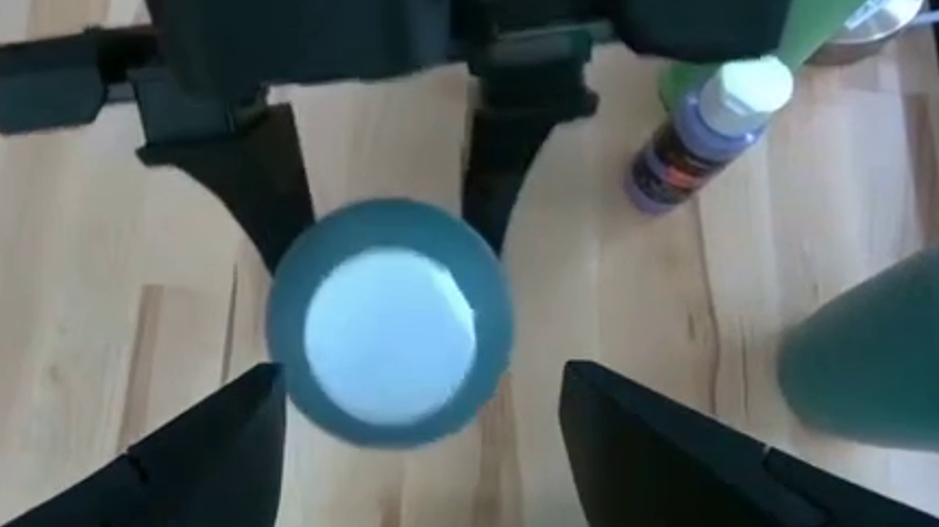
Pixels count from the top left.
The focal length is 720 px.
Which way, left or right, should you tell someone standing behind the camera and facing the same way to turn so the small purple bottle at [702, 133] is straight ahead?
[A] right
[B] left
A
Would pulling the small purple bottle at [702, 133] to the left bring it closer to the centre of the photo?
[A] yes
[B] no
A
